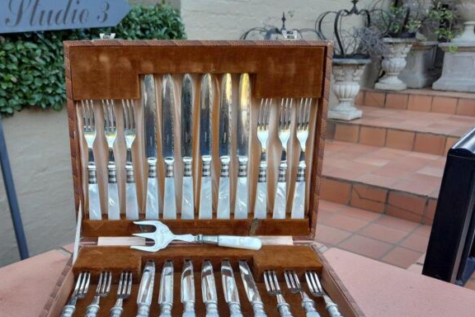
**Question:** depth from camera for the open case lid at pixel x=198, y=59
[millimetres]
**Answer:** 794

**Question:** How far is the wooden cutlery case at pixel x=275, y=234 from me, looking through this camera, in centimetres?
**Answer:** 84.2

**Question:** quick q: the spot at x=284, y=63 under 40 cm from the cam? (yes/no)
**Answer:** no

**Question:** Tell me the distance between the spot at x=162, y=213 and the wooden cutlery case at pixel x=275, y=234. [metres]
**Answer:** 0.153

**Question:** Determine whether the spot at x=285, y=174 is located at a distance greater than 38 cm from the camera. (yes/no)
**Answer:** yes

